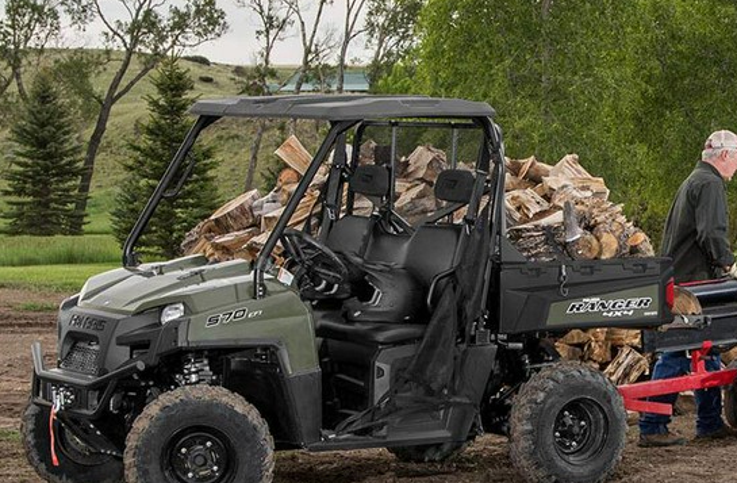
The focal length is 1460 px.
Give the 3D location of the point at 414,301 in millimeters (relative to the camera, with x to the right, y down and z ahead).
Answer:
(288, 372, 9105)

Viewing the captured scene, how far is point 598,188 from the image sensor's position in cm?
1422

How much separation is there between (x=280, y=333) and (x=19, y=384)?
696 cm

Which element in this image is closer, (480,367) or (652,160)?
(480,367)

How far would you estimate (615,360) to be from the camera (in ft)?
43.4

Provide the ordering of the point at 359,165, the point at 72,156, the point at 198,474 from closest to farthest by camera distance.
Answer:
the point at 198,474 < the point at 359,165 < the point at 72,156

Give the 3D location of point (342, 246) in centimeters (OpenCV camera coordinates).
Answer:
(-17, 4, 960)

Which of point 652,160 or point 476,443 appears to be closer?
point 476,443

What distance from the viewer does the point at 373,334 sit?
8.91 metres

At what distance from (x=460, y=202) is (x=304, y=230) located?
53.7 inches

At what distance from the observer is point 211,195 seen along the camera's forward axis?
4473cm

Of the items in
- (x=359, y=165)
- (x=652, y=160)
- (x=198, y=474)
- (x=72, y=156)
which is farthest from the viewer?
(x=72, y=156)

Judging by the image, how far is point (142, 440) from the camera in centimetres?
818

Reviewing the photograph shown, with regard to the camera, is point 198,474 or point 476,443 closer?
point 198,474

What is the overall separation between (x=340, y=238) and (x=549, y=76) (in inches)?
687

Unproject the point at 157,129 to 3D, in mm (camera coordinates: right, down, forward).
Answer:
(-5743, -3062, 39874)

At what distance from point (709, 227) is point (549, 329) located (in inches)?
65.0

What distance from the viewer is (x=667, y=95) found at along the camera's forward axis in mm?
28722

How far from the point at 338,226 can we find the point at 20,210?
50.1m

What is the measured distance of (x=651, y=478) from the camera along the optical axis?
9502 mm

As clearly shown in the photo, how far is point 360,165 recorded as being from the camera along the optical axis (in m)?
10.1

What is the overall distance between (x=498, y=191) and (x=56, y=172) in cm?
4963

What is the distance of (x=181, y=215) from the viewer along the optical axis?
41080mm
